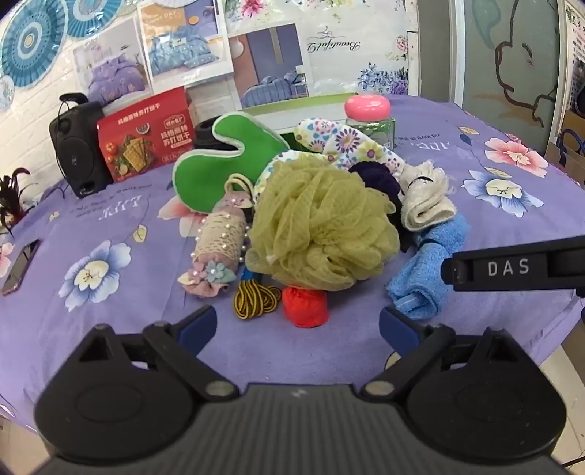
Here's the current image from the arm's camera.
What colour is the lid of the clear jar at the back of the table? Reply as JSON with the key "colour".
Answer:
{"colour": "pink"}
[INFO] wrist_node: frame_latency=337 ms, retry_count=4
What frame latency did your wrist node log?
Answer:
The logged frame latency was 337 ms.
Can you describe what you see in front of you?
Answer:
A pile of soft items, including a mesh bath puff, an oven mitt and some fabric pieces, sits in the middle of a table. A box and a black speaker-like object stand behind it to the left, with pictures on the wall beyond. Dark gripper parts are visible along the bottom edge of the view.
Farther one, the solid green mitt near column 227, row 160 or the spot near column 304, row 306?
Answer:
It would be the solid green mitt.
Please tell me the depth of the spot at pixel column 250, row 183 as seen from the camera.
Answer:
Approximately 0.323 metres.
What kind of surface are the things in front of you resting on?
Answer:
A table with a floral cloth
